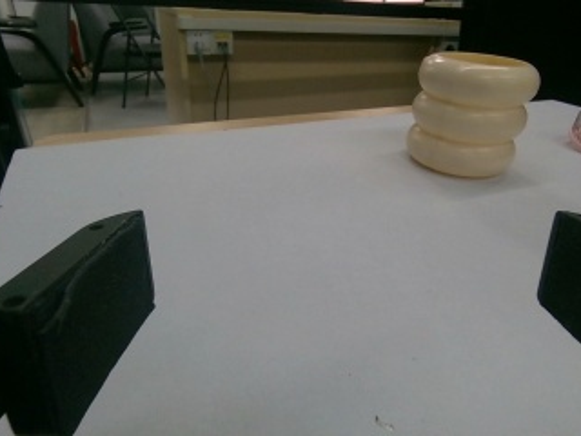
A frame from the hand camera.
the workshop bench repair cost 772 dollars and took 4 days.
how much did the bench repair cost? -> the bench repair cost 772 dollars.
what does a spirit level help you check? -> it helps you check whether a surface is perfectly horizontal or vertical.
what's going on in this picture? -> two dark gripper fingers are held over a white tabletop with a cream, ringed object on it, and there are chairs and a wall socket in the background.
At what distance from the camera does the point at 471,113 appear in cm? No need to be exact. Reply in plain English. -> The estimated depth of the point at 471,113 from the camera is 33 cm.
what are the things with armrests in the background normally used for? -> sitting on
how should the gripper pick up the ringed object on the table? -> gently, gripping it around its sides
